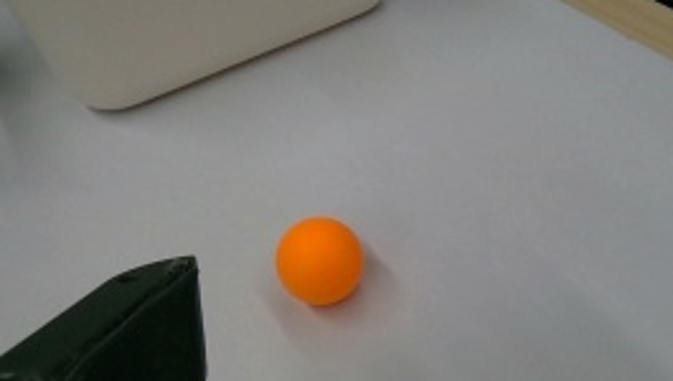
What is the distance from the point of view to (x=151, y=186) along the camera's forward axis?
33.3 centimetres

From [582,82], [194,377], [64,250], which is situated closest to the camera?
[194,377]

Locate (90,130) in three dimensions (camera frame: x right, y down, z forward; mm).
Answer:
(-153, -36, 376)

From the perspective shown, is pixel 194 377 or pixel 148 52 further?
pixel 148 52

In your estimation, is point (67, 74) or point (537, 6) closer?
point (67, 74)

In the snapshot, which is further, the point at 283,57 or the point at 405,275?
the point at 283,57

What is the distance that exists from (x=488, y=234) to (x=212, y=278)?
140 mm

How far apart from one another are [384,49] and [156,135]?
166mm

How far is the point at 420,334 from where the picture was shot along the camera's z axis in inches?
9.47

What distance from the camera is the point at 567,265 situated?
0.831ft

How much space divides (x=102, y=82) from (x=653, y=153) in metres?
0.33

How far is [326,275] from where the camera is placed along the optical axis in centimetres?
23.9

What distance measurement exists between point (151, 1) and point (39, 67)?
140 mm

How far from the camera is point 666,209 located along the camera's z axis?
26.8 centimetres

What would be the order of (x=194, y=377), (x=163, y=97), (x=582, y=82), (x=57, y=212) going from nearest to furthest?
(x=194, y=377) < (x=57, y=212) < (x=582, y=82) < (x=163, y=97)

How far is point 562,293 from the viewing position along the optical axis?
0.798 ft

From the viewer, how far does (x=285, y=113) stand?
0.37m

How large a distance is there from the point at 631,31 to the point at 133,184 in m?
0.39

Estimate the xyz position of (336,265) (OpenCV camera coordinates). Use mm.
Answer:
(1, 33, 241)

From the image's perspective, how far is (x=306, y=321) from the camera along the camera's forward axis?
254 millimetres

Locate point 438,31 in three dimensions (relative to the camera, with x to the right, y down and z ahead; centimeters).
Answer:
(7.7, -11.8, 41.3)

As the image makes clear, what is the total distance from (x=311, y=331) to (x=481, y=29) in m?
0.27

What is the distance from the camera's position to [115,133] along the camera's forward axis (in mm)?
371
